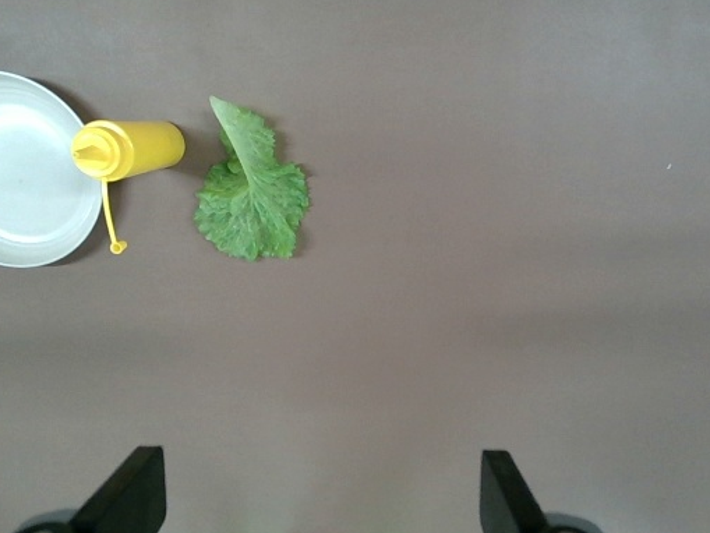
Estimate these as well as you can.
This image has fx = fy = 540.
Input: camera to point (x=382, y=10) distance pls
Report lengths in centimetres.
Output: 52.1 centimetres
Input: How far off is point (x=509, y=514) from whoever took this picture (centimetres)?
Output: 11.8 centimetres
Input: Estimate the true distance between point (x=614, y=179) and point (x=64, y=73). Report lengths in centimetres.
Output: 57.4 centimetres
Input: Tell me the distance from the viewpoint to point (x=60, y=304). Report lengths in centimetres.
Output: 61.4 centimetres
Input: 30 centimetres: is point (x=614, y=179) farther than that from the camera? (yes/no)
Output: Yes
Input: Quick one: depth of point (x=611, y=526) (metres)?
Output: 0.675 metres
